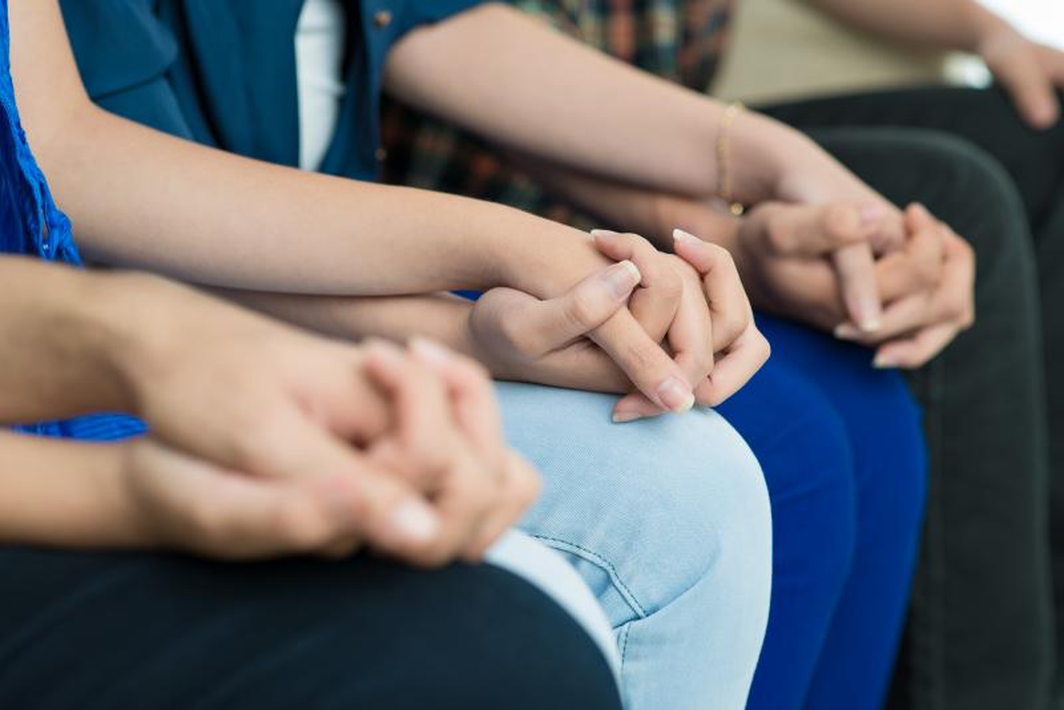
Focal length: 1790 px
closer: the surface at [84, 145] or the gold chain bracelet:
the surface at [84, 145]
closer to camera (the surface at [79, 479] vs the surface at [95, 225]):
the surface at [79, 479]
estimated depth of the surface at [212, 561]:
522 mm
